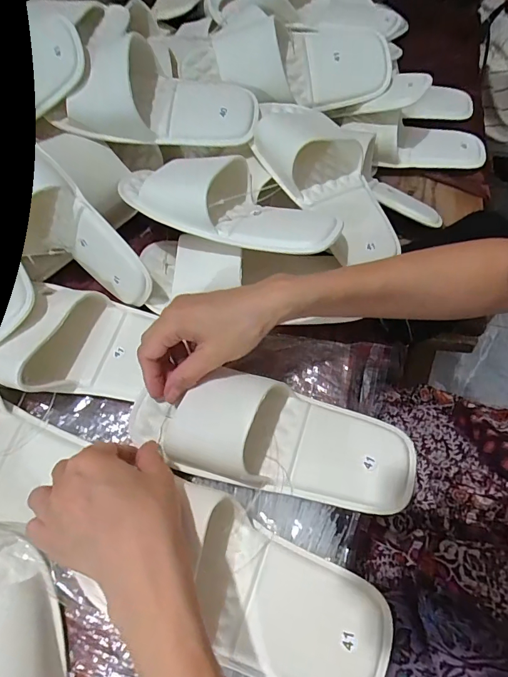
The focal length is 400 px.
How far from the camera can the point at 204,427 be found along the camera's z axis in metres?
0.313

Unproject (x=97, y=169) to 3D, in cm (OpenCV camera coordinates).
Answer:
(-16.8, -18.2, 43.4)

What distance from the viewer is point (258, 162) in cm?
44.6

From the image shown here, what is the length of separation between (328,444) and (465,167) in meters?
0.427

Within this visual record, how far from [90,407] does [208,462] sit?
0.472 ft

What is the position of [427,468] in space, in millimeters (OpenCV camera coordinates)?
(199, 149, 462)

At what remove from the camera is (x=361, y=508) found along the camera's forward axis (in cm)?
30.8

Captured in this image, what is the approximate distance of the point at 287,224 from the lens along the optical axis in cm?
39.4

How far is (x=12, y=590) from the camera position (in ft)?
0.967

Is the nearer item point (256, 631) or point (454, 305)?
point (256, 631)

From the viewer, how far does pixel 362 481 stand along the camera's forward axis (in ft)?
1.037

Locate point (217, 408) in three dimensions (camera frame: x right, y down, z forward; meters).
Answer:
(-0.029, 0.055, 0.317)

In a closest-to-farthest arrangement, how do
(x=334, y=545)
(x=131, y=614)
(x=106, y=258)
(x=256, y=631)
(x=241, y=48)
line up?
(x=131, y=614) < (x=256, y=631) < (x=334, y=545) < (x=106, y=258) < (x=241, y=48)

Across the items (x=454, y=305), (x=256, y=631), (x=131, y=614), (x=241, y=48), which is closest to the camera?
(x=131, y=614)

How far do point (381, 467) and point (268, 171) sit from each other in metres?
0.320

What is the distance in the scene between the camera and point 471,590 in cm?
33.7

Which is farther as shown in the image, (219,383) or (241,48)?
(241,48)

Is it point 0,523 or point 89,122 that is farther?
point 89,122

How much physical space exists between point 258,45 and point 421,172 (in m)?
0.262

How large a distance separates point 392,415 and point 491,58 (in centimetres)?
72.1

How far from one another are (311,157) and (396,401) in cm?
30.7

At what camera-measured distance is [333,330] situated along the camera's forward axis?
0.406 m

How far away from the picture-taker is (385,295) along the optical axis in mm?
336
